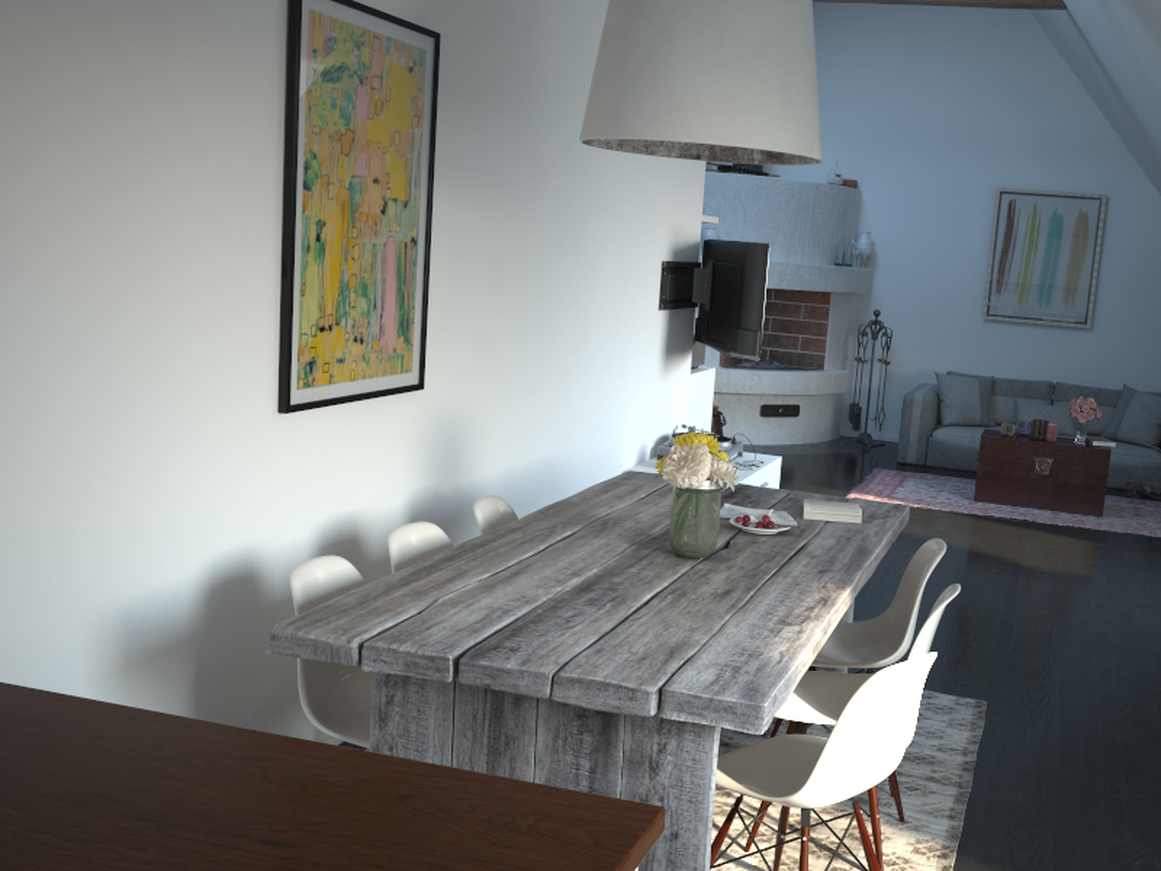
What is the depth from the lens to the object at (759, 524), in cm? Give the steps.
Edges: (733, 526), (794, 520)
True size parallel to the image plane ≈ 20.1 cm
Size in pixels = √((794 − 733)² + (526 − 520)²) = 61 px
Focal length ≈ 1290 px
Distance from the camera = focal length × true size / size in pixels = 1290 × 20.1 / 61 = 425.1 cm
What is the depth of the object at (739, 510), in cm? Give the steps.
Edges: (721, 507), (765, 513)
True size parallel to the image plane ≈ 15.3 cm
Size in pixels = √((765 − 721)² + (513 − 507)²) = 44 px
Distance from the camera = focal length × true size / size in pixels = 1290 × 15.3 / 44 = 448.6 cm
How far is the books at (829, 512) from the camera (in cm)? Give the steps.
Edges: (803, 508), (862, 513)
True size parallel to the image plane ≈ 21.2 cm
Size in pixels = √((862 − 803)² + (513 − 508)²) = 59 px
Distance from the camera = focal length × true size / size in pixels = 1290 × 21.2 / 59 = 463.5 cm
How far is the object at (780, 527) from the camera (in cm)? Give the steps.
Edges: (753, 526), (803, 526)
True size parallel to the image plane ≈ 16.4 cm
Size in pixels = 803 − 753 = 50 px
Distance from the camera = focal length × true size / size in pixels = 1290 × 16.4 / 50 = 423.1 cm
